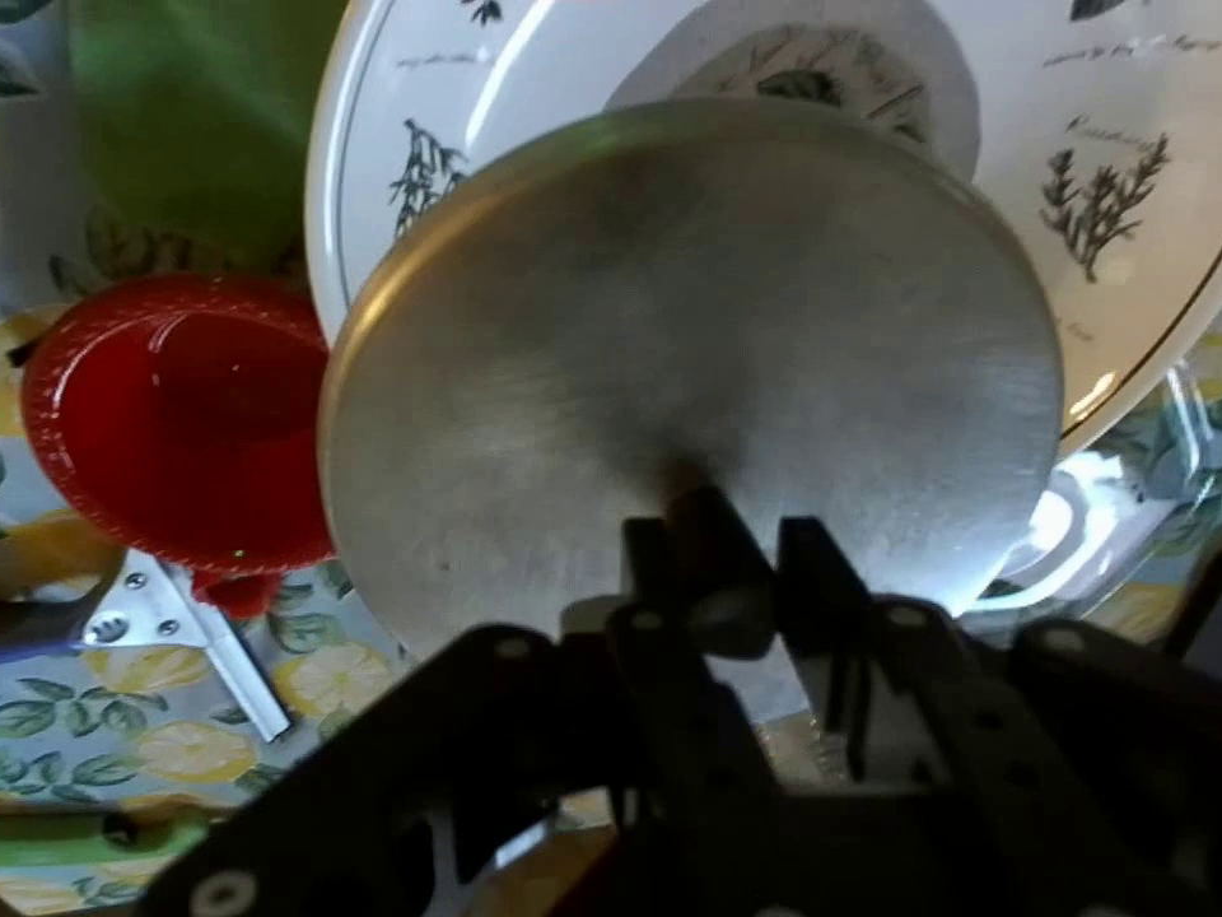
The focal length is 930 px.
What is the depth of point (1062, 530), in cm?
51.8
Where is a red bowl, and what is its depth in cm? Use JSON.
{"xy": [186, 420], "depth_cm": 41.4}
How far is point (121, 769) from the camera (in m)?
0.609
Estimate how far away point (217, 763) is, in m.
0.615
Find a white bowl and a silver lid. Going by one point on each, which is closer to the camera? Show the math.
White bowl: at (1128, 293), depth ≈ 36.3 cm
Silver lid: at (606, 320), depth ≈ 16.0 cm
Comparison: 16.0 < 36.3
Closer to the camera: silver lid
